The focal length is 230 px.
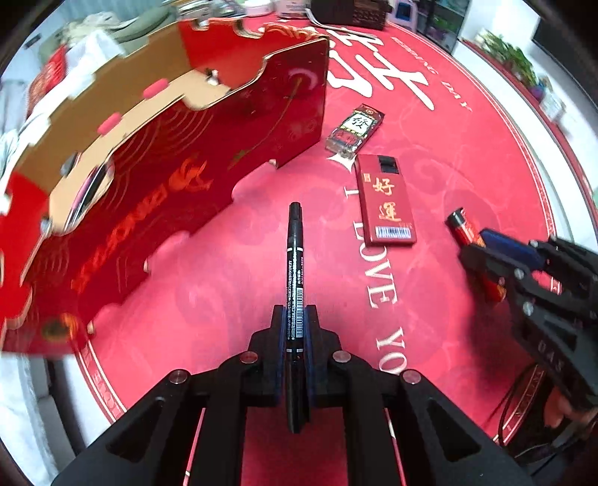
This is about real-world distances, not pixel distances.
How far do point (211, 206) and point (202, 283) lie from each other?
0.049 metres

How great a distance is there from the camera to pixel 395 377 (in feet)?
0.230

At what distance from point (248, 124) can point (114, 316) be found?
16.2 centimetres

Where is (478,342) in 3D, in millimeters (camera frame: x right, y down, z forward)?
(135, 63, 117)

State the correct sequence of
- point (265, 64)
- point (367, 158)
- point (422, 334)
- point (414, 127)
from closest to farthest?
point (265, 64) → point (422, 334) → point (367, 158) → point (414, 127)

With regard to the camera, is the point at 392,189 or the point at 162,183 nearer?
the point at 162,183

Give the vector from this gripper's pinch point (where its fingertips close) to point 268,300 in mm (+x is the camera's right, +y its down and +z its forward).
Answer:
(-15, -8, 2)

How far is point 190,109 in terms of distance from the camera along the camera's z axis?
7.4 cm

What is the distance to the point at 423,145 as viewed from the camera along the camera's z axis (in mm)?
167

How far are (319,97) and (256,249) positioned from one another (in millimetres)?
108

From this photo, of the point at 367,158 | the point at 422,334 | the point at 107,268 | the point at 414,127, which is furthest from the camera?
the point at 414,127

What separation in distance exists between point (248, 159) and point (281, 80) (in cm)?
5.2

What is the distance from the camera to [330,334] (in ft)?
0.311

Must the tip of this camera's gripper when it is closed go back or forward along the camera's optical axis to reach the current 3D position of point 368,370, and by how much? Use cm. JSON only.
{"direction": "back", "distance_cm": 6.1}

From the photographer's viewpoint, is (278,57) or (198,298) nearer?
(278,57)

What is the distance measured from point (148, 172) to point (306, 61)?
0.097m

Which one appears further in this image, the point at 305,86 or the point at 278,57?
the point at 305,86

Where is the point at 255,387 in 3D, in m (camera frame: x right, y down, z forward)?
(-0.013, 0.045, 0.068)

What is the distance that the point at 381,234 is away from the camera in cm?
13.1

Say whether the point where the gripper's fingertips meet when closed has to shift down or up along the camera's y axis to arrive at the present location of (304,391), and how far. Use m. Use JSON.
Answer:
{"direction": "down", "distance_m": 0.035}

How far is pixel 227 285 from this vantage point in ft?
0.444

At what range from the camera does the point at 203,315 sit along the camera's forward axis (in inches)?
5.13

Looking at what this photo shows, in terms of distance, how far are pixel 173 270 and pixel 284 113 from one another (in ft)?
0.398

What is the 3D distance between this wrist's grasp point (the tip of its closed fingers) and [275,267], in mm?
30

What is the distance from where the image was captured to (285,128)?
0.128 meters

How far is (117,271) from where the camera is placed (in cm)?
10.9

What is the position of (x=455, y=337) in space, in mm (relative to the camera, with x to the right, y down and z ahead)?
(110, 56, 120)
